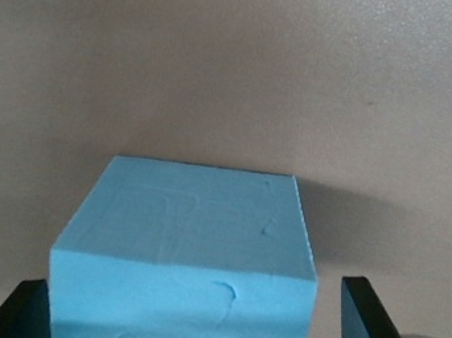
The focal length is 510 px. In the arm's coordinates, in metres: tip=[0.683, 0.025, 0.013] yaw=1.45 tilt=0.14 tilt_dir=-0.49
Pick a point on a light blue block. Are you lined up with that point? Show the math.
Light blue block: at (183, 277)
Going straight down, the gripper lands at: (195, 288)
Offset right in the picture ≈ 0.003 m
Offset up in the picture ≈ 0.032 m
Picture right, in the arm's axes = (cos(yaw), sin(yaw)) = (cos(1.45), sin(1.45)) = (0.121, 0.993)
Picture up, in the arm's axes = (-sin(yaw), cos(yaw)) = (-0.993, 0.121)
Move = offset right × picture right + offset up × picture up = 0.003 × (0.121, 0.993) + 0.032 × (-0.993, 0.121) = (-0.031, 0.007) m
Goal = tip + move = (0.683, 0.025) + (-0.031, 0.007) = (0.652, 0.032) m
Length of the move = √((-0.031)² + 0.007²) = 0.032 m
Lined up (within 0.02 m)? 0.032 ≥ 0.02, so no
